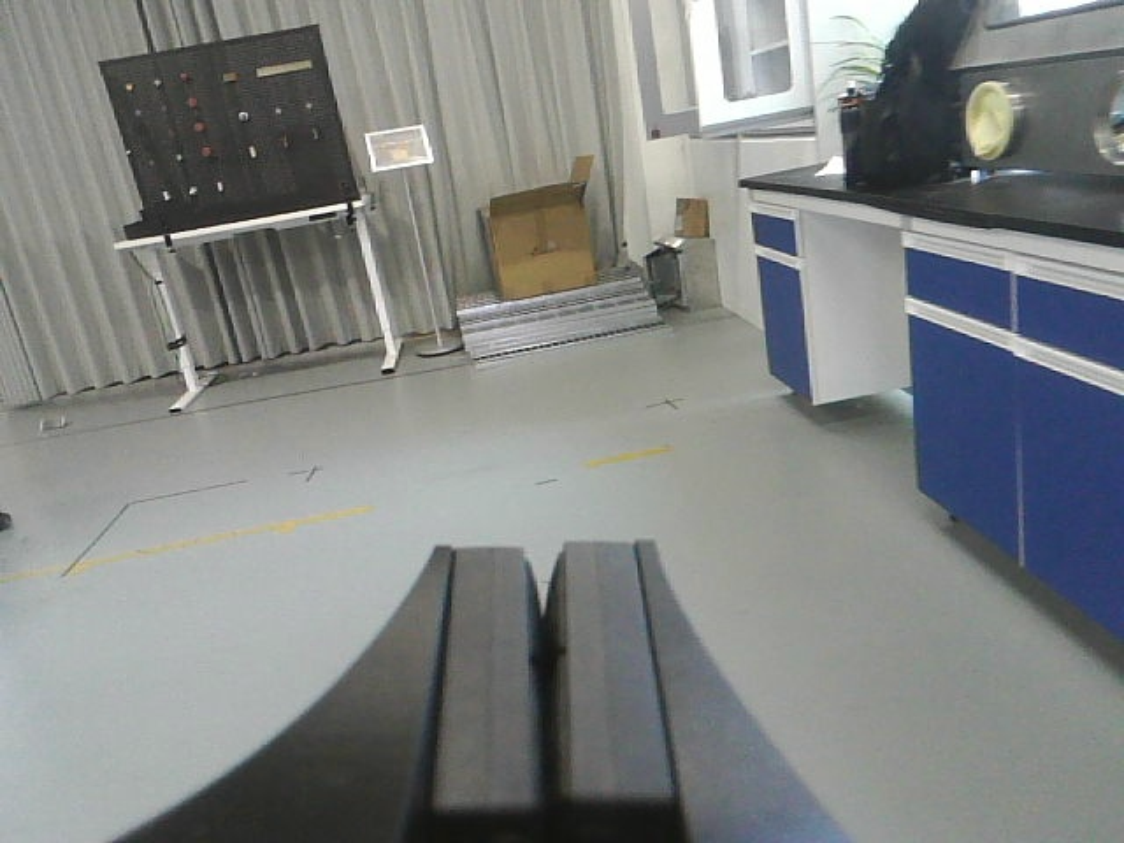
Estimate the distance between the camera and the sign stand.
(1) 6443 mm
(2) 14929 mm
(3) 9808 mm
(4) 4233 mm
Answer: 4
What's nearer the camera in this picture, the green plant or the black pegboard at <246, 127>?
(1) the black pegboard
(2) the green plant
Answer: 2
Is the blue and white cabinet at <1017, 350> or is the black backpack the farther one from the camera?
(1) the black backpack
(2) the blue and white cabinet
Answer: 1
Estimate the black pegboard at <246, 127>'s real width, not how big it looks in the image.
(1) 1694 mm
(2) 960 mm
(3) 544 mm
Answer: 2
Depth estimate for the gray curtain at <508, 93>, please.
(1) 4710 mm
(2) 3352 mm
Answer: 1
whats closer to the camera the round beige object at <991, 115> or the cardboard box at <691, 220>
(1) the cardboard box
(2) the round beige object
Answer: 2
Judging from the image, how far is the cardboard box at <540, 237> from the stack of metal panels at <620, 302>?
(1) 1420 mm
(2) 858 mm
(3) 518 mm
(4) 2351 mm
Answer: 3
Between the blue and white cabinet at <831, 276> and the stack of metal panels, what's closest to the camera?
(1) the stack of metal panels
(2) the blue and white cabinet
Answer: 2
